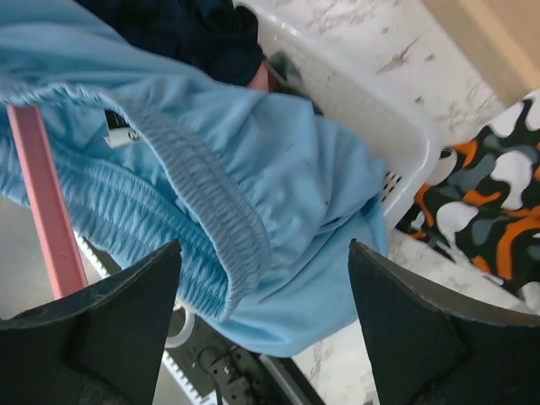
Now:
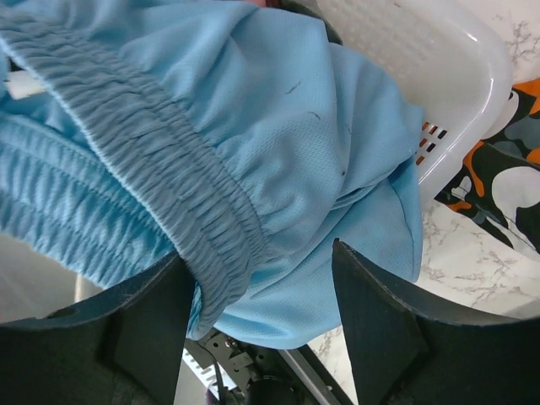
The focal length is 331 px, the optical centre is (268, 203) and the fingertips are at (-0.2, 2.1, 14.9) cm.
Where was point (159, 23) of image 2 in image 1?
[203, 102]
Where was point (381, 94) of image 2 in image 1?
[353, 151]
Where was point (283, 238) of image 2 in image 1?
[284, 250]
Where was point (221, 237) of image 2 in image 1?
[242, 244]
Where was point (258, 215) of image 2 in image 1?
[267, 231]
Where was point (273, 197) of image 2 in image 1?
[278, 218]
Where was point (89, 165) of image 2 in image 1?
[150, 195]
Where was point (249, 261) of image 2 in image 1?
[260, 264]
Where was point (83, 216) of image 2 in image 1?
[145, 229]
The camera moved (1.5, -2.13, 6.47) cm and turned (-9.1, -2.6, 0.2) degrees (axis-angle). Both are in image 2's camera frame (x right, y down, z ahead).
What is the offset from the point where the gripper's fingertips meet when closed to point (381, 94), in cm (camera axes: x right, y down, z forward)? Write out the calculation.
Same point in image 1: (353, 151)
Lens distortion: small
Corrected for the turn = (353, 151) rotated by (9.1, 2.6, -0.2) degrees = (373, 94)
Disparity in x = 373 - 381 = -8 px, too small to triangulate
Estimated depth: about 19.5 cm
Right of the camera = (x - centre x) * depth / focal length = (381 - 268) * 19.5 / 331 = 6.7 cm
Down from the camera = (y - centre y) * depth / focal length = (94 - 203) * 19.5 / 331 = -6.4 cm
From the fingertips = (right, down, depth) - fingertips = (6.7, -6.4, 19.5) - (-0.2, 2.1, 14.9) = (6.9, -8.5, 4.6) cm
Between the fingers? no
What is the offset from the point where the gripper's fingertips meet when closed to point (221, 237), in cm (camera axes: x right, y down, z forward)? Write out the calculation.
Same point in image 1: (242, 244)
Lens distortion: small
Corrected for the turn = (242, 244) rotated by (9.1, 2.6, -0.2) degrees = (257, 191)
Disparity in y = 191 - 237 = -46 px
Pixels from centre = 191 - 203 = -12 px
Depth = (focal length * move down - pixels from centre * move ahead) / disparity = (331 * (-2.13) - (-12) * 6.47) / (-46) = (-705.03 - (-77.64)) / (-46) = -627.39 / (-46) = 13.6 cm
Right of the camera = (x - centre x) * depth / focal length = (221 - 268) * 13.6 / 331 = -1.9 cm
Down from the camera = (y - centre y) * depth / focal length = (237 - 203) * 13.6 / 331 = 1.4 cm
From the fingertips = (right, down, depth) - fingertips = (-1.9, 1.4, 13.6) - (-0.2, 2.1, 14.9) = (-1.7, -0.7, -1.3) cm
Between the fingers? maybe
